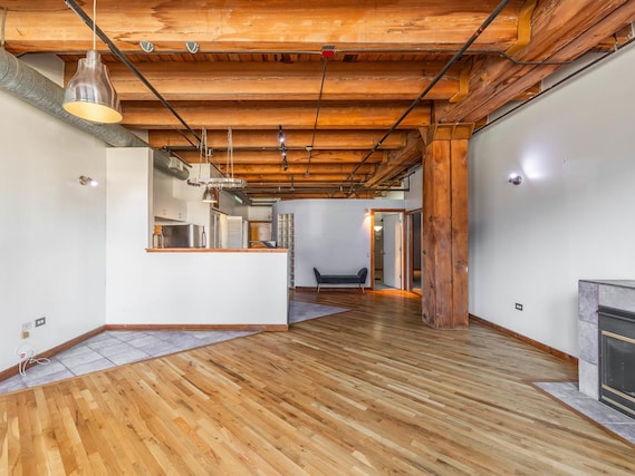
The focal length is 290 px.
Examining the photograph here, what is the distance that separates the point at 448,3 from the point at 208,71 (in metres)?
2.50

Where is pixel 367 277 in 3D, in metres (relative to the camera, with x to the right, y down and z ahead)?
(1.43, 1.12, 8.33)

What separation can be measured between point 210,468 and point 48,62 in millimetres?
4495

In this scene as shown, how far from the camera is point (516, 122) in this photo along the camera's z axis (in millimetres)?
4155

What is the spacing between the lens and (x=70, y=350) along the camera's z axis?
140 inches

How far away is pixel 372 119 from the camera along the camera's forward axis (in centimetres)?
427

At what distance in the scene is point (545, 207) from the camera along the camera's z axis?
3703 millimetres

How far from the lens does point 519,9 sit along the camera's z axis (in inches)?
95.6

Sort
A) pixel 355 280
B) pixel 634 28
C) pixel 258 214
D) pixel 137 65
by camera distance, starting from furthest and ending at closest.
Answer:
pixel 258 214, pixel 355 280, pixel 137 65, pixel 634 28

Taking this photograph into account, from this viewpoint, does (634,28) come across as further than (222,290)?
No

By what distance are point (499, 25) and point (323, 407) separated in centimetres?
351

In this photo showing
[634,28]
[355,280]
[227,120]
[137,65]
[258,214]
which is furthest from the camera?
[258,214]

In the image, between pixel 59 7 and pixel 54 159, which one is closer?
pixel 59 7

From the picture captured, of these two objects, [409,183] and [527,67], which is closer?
[527,67]

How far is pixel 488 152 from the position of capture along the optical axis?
15.7 feet

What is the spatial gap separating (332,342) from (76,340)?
3.41 m

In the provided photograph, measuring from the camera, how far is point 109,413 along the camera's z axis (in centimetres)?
226

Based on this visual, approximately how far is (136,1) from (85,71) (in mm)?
1136

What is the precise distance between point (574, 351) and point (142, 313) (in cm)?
572

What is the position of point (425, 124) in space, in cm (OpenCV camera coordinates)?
(162, -171, 438)

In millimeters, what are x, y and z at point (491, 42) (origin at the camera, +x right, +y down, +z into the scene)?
(1497, -1684, 2521)

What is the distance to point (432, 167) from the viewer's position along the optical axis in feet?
15.0

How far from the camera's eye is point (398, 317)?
17.5ft
